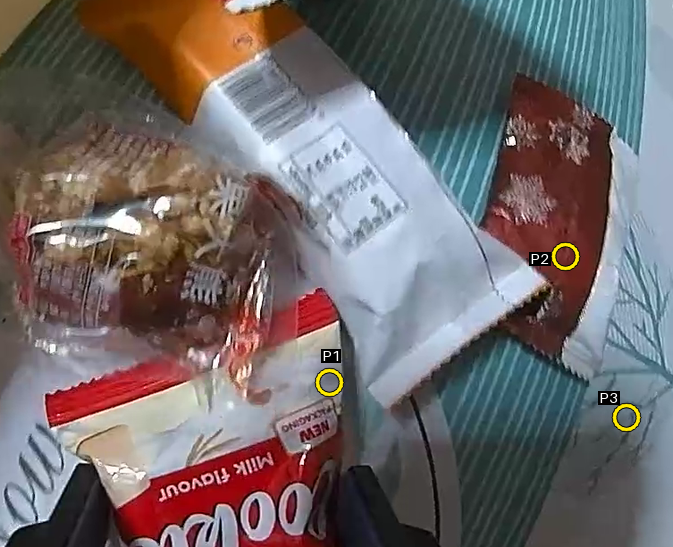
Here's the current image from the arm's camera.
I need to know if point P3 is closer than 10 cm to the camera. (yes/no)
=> no
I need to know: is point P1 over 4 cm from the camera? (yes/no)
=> yes
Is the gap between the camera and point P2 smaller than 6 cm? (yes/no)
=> no
